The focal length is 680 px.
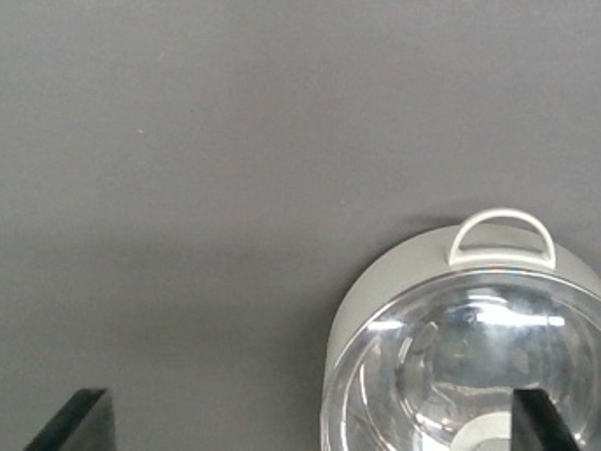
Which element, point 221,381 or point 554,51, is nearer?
point 554,51

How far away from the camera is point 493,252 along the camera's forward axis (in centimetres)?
45.1

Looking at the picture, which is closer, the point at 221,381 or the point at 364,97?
the point at 364,97

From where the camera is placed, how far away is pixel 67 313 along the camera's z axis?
0.62 meters

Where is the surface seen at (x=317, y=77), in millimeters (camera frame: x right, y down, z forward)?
(14, -122, 549)

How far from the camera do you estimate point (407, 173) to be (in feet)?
1.84

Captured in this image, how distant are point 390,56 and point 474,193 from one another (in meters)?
0.13

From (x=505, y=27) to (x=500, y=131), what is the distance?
0.278 ft

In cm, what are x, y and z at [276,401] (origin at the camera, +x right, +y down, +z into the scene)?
(-2.0, 15.6, 62.2)

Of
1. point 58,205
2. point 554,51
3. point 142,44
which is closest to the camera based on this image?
point 554,51

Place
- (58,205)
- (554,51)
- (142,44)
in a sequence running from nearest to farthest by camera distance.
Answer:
1. (554,51)
2. (142,44)
3. (58,205)

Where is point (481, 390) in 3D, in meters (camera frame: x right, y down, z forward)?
(0.153, 0.139, 0.573)

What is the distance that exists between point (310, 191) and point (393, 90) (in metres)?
0.11

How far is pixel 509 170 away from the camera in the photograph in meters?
0.55

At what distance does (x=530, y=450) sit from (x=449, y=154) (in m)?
0.44

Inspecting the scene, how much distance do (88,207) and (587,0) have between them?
45.1 centimetres

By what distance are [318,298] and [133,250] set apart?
0.17m

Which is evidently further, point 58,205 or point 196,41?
point 58,205

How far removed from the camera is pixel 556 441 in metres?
0.12

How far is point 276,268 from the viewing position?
59.2 cm

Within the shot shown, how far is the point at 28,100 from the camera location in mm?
582

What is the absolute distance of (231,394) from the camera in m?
0.62

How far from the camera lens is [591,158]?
540 millimetres
